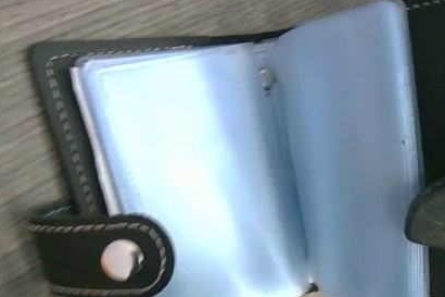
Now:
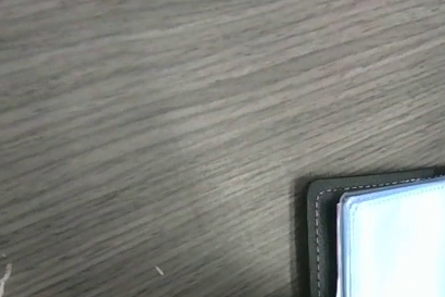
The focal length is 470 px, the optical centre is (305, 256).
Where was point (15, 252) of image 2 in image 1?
out of view
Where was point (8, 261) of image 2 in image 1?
out of view
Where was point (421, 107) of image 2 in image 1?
out of view
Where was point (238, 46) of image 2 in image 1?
out of view
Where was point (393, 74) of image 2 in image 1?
out of view
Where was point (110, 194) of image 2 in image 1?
out of view
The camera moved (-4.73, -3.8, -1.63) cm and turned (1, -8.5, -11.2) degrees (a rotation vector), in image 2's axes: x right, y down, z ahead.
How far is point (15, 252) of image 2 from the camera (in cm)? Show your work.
Match in image 1: out of view, so can't triangulate
Estimated depth ≈ 11.2 cm
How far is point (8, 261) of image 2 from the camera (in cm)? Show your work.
Match in image 1: out of view, so can't triangulate
Estimated depth ≈ 11.2 cm
